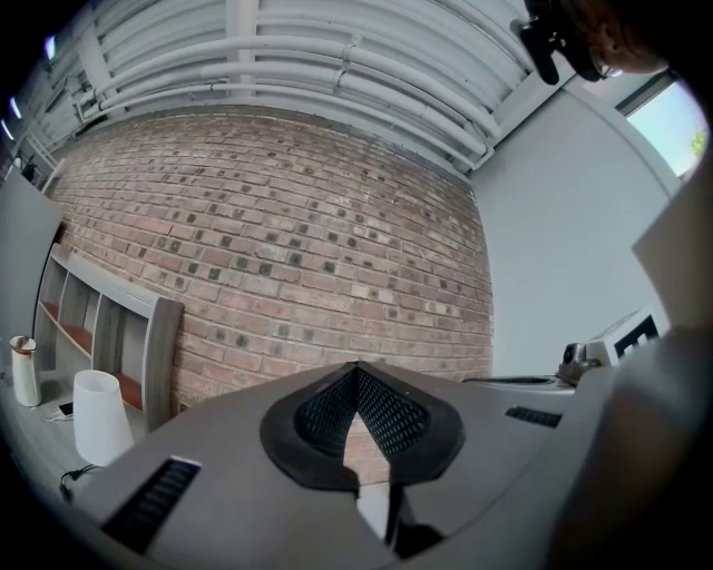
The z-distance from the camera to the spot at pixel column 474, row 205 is 1019 millimeters.
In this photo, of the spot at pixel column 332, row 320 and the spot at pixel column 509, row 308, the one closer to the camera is the spot at pixel column 332, row 320.
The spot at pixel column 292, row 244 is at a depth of 548 millimeters.
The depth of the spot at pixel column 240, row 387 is 390 millimeters.
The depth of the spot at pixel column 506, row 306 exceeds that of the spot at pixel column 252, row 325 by 286 millimeters.
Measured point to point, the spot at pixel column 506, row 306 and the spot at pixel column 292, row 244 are 1090 millimeters apart.
